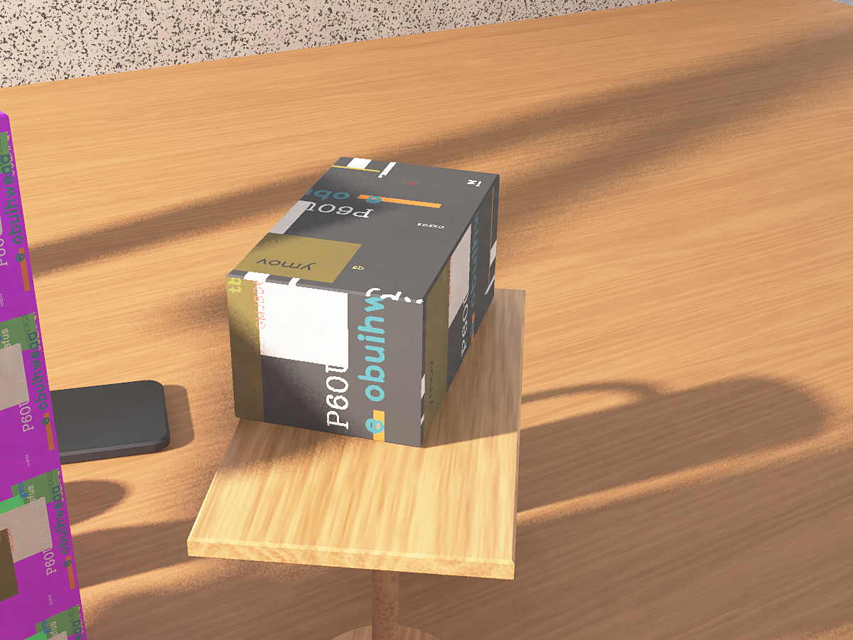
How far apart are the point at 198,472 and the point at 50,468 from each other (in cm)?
22.0

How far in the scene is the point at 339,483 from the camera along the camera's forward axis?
0.419 metres

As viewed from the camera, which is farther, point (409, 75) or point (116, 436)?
point (409, 75)

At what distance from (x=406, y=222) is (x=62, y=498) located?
0.583 feet

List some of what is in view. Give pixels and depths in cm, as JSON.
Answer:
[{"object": "box", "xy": [365, 300], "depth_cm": 41.6}]

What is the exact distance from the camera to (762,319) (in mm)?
876

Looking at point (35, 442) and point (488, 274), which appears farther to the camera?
point (488, 274)

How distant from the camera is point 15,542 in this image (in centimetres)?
48.0

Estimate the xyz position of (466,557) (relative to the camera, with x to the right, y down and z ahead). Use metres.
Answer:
(0.013, 0.076, 0.385)

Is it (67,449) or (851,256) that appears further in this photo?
(851,256)

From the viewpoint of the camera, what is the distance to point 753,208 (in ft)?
3.484

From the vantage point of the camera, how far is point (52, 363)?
802mm

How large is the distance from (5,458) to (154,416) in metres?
0.269

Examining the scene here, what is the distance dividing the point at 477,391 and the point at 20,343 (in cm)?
17.4

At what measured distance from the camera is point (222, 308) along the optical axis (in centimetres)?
87.5

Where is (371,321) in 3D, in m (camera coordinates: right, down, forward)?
(-0.019, 0.001, 0.419)

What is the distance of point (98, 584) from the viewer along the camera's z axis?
608mm

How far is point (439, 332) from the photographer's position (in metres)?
0.443
